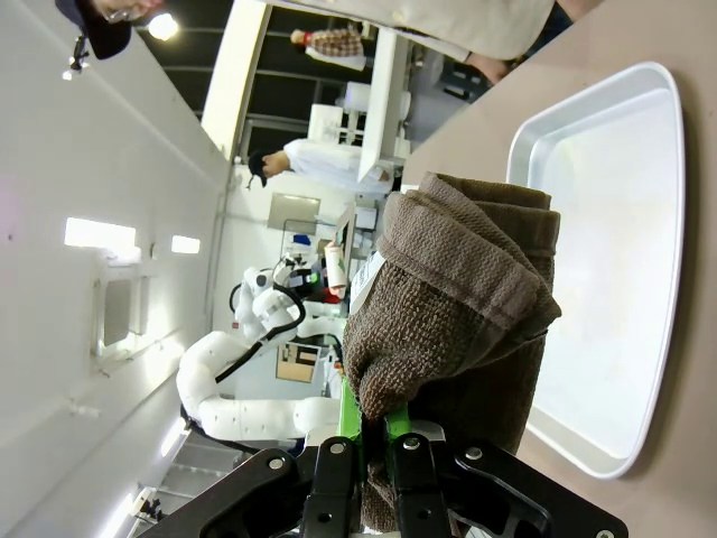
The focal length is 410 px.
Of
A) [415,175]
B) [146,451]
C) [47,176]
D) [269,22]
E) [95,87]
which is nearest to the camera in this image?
[415,175]

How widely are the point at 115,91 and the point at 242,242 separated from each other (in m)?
3.874

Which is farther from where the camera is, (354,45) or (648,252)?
(354,45)

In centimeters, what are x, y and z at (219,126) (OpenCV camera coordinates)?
(-222.3, -238.4, 593.8)

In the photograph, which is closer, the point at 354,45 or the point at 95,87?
the point at 95,87

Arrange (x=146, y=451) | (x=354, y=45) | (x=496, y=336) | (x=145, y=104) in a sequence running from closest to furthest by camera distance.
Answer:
1. (x=496, y=336)
2. (x=145, y=104)
3. (x=146, y=451)
4. (x=354, y=45)

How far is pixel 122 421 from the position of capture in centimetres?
305.8

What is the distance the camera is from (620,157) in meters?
0.327

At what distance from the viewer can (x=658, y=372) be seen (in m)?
0.234

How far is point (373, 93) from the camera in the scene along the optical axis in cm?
224.4

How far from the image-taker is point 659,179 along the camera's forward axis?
27.4 cm

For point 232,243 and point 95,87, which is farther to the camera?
point 232,243

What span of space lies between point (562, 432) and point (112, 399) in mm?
3474

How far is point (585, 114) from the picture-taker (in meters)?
0.376

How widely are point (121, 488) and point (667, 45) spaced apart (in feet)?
13.603

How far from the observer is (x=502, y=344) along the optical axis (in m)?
0.123

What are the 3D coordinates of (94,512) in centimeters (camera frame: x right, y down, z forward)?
(-207.3, 185.1, 232.4)

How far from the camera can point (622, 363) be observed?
0.302m

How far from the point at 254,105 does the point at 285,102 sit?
1.640 ft

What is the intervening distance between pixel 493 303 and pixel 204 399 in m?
1.082

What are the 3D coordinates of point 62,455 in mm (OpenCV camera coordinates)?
(-1965, 1184, 1998)

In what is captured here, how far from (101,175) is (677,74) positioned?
10.129 ft

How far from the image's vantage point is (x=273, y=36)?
19.774 feet
